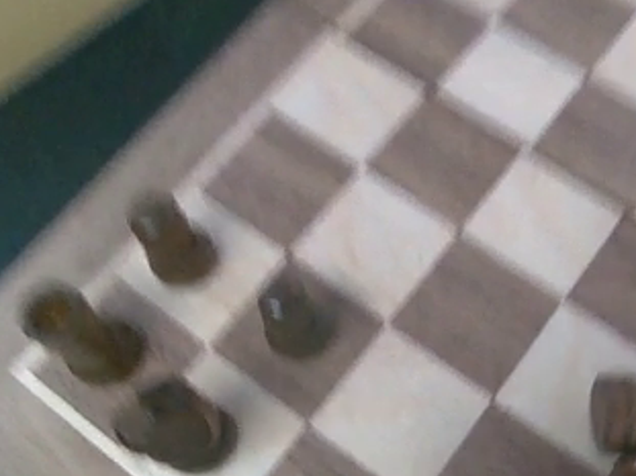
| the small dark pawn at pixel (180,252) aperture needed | 0.5in. |
